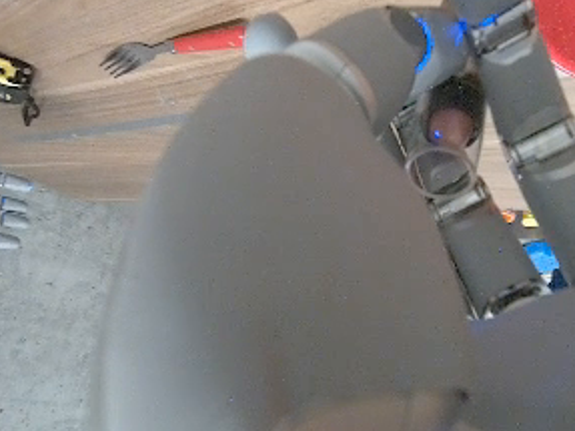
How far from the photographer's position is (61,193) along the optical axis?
3.547 feet

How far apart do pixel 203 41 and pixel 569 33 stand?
0.279m

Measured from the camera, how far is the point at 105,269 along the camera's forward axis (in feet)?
3.872

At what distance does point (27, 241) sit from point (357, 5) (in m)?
0.963

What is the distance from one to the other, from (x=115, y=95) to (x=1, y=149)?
1.513 feet

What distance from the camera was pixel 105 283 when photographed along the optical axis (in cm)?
118.1

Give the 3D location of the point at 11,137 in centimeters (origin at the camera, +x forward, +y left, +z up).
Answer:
(80.2, 45.9, 12.2)

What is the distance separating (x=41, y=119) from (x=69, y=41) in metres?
0.259

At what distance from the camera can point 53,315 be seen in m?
1.085

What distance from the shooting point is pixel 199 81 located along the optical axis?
1.556 ft

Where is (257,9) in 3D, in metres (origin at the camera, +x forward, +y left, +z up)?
(0.350, 0.021, 0.148)

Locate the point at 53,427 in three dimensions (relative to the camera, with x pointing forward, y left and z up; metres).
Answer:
(1.094, 0.533, -0.451)

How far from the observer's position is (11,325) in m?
1.014

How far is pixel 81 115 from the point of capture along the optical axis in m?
0.635

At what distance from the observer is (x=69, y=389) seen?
3.672 ft

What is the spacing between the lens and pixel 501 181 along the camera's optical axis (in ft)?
1.576

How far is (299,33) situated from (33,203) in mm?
890
